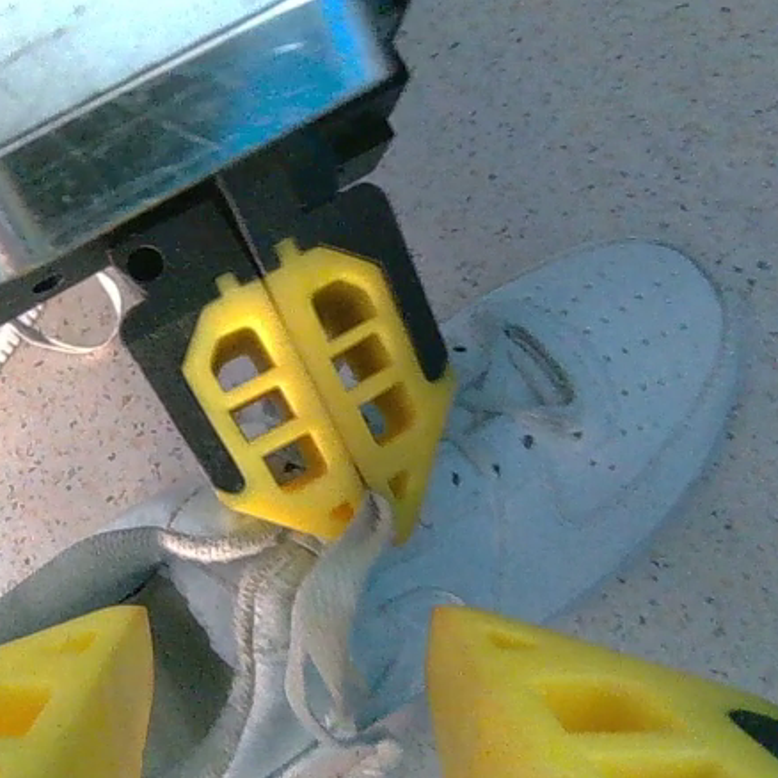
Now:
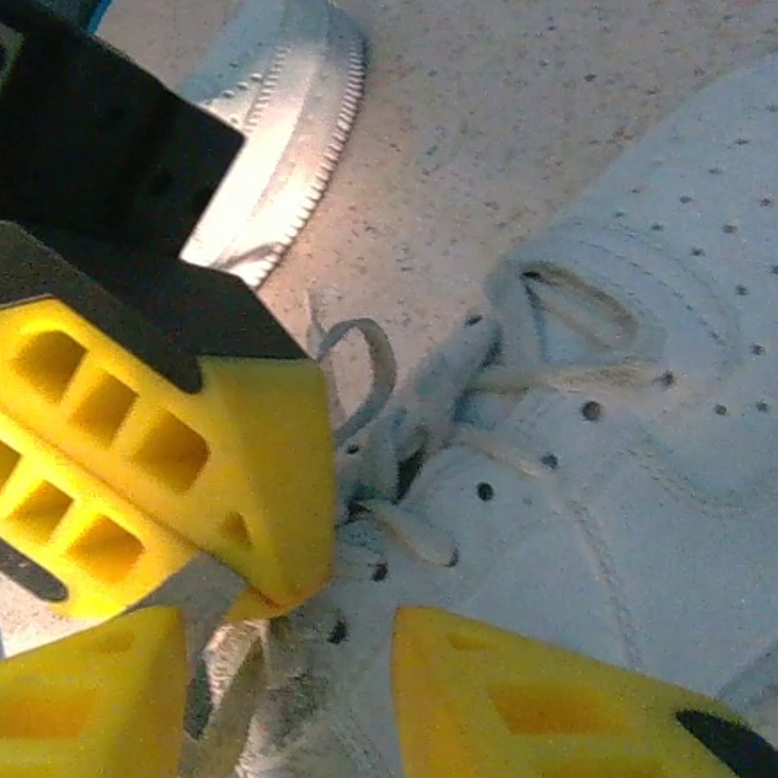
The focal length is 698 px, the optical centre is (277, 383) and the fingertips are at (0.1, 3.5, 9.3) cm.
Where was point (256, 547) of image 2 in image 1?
[406, 501]
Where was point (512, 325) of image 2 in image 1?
[496, 365]
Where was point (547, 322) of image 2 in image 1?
[511, 371]
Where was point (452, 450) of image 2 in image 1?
[444, 443]
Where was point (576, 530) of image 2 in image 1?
[495, 517]
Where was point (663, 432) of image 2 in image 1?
[560, 467]
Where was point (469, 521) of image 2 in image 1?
[440, 497]
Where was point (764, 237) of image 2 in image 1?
[641, 364]
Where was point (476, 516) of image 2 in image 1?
[445, 494]
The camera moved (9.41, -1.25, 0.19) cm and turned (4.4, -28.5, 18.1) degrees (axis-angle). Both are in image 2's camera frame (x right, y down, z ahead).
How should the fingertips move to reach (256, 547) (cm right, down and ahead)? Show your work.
In image 1: (406, 501)
Lens distortion: small
Without the rotation = (406, 501) rotated by (-4.4, 28.5, -18.1) degrees = (897, 472)
Parallax in x = 897 - 256 = 641 px
Pixels from centre = 897 - 277 = 620 px
Depth = (focal length × move right - pixels from centre × move ahead) / parallax = (698 × 9.41 - 620 × 0.19) / 641 = (6568.18 - 117.8) / 641 = 6450.38 / 641 = 10.1 cm
Right of the camera = (x - centre x) × depth / focal length = (256 - 277) × 10.1 / 698 = -0.3 cm
Down from the camera = (y - centre y) × depth / focal length = (547 - 383) × 10.1 / 698 = 2.4 cm
From the fingertips = (right, down, depth) - fingertips = (-0.3, 2.4, 10.1) - (0.1, 3.5, 9.3) = (-0.4, -1.1, 0.8) cm
Between the fingers? maybe
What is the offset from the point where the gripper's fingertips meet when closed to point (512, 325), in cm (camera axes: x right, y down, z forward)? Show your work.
In image 1: (496, 365)
Lens distortion: small
Without the rotation = (496, 365) rotated by (-4.4, 28.5, -18.1) degrees = (972, 262)
Parallax in x = 972 - 512 = 460 px
Pixels from centre = 972 - 277 = 695 px
Depth = (focal length × move right - pixels from centre × move ahead) / parallax = (698 × 9.41 - 695 × 0.19) / 460 = (6568.18 - 132.05) / 460 = 6436.13 / 460 = 14.0 cm
Right of the camera = (x - centre x) × depth / focal length = (512 - 277) × 14.0 / 698 = 4.7 cm
Down from the camera = (y - centre y) × depth / focal length = (325 - 383) × 14.0 / 698 = -1.2 cm
From the fingertips = (right, down, depth) - fingertips = (4.7, -1.2, 14.0) - (0.1, 3.5, 9.3) = (4.6, -4.7, 4.7) cm
Between the fingers? no
